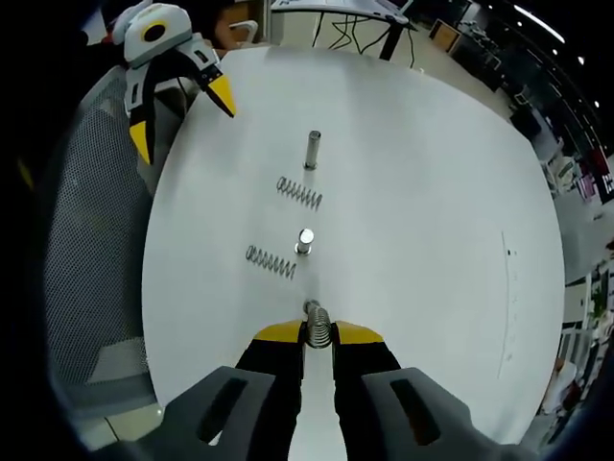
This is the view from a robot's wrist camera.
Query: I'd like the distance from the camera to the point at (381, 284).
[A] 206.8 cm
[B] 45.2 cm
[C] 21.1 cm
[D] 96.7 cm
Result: C
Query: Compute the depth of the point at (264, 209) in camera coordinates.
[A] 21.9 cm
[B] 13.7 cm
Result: A
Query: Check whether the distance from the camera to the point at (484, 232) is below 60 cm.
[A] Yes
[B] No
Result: A
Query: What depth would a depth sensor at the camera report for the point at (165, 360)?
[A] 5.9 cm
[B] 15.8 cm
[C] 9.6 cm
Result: B
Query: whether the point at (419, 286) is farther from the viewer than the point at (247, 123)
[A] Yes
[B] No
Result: B
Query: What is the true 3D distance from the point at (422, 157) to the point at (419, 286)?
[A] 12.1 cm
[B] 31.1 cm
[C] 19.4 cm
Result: C
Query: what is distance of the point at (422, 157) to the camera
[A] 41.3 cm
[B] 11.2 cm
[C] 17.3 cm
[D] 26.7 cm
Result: D
